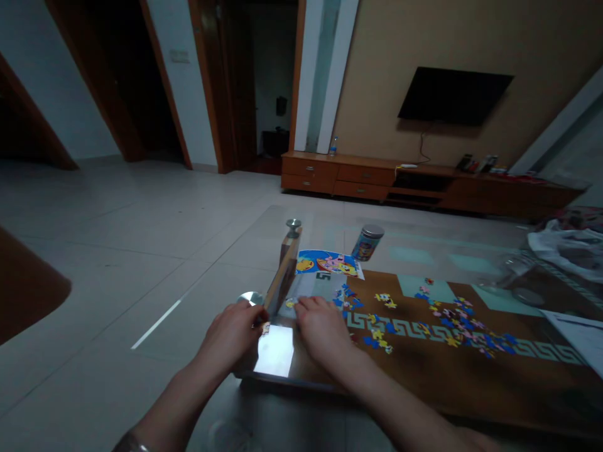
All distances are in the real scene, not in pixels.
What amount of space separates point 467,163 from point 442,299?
207.6 centimetres

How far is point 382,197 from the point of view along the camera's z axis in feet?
5.582

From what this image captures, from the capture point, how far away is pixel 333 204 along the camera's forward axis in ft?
5.821

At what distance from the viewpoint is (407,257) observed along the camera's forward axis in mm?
828

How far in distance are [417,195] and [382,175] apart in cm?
35.1

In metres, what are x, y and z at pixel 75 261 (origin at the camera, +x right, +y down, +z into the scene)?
(-1.033, 0.217, 0.968)

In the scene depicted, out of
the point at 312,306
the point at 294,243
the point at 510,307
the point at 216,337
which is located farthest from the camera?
the point at 294,243

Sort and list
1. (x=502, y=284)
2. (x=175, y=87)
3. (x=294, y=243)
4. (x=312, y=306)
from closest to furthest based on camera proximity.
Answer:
(x=312, y=306) < (x=502, y=284) < (x=294, y=243) < (x=175, y=87)

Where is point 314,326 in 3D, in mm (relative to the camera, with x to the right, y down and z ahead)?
(19, 185, 275)

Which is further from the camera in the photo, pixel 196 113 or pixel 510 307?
pixel 196 113

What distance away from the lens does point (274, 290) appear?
49.0cm

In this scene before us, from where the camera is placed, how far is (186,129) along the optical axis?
1932 mm

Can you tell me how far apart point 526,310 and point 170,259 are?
1283mm

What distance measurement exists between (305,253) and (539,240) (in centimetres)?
77.3

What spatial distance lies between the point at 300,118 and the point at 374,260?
1.653 metres

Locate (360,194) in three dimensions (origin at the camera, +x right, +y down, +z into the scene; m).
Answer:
(0.527, -0.372, 1.713)

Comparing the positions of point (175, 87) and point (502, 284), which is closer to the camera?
point (502, 284)

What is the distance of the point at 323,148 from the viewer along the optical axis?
179.4cm

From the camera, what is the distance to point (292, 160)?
5.062 feet

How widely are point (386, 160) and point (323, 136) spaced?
0.633 m

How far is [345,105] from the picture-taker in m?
1.591

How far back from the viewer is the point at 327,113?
5.293 ft

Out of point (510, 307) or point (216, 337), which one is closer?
point (216, 337)
